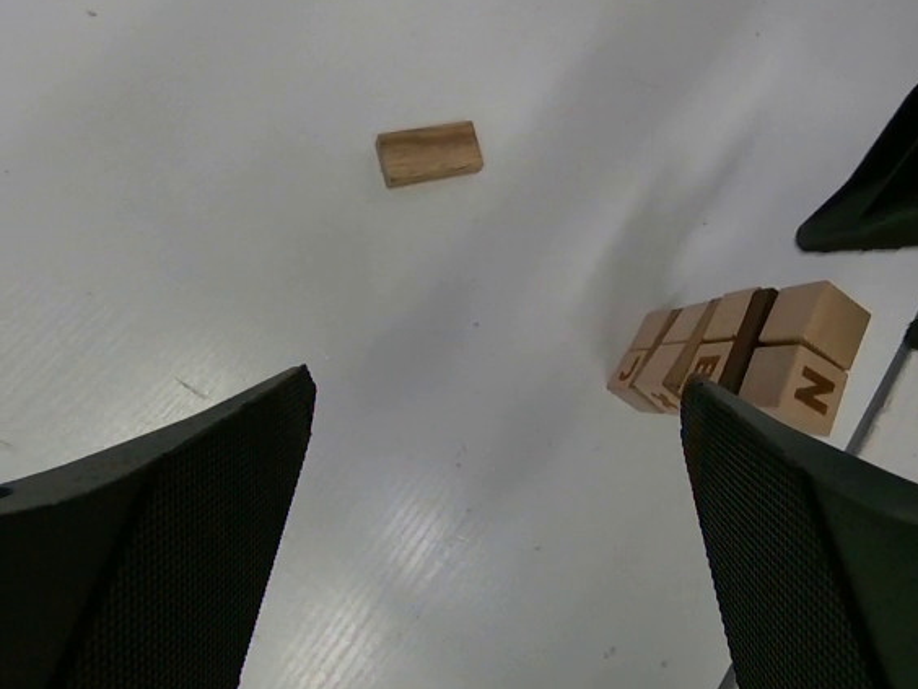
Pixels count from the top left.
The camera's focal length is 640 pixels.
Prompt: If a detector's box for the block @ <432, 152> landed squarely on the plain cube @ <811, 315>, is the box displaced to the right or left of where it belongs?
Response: Right

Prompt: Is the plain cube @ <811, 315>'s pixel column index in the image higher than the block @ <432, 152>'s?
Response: Yes

